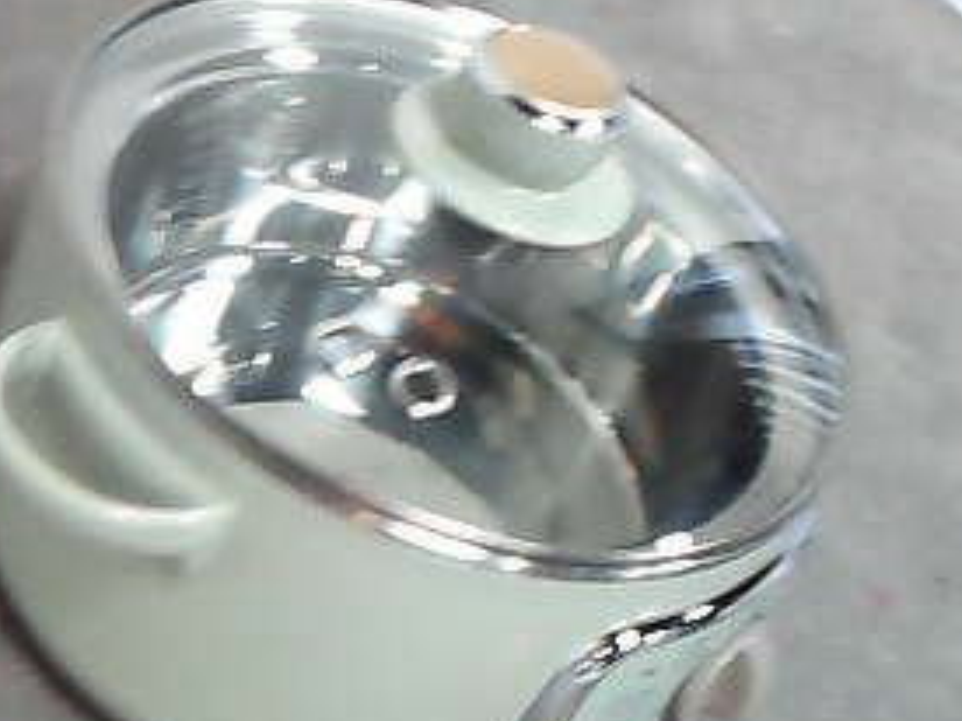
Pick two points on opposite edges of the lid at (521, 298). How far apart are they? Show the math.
True span ≈ 23.5 cm
Edge pixels: (61, 178), (839, 381)
Span in pixels = √((839 − 61)² + (381 − 178)²) = 804 px
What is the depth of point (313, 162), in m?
0.516
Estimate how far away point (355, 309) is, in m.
0.539
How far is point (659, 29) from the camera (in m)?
0.881
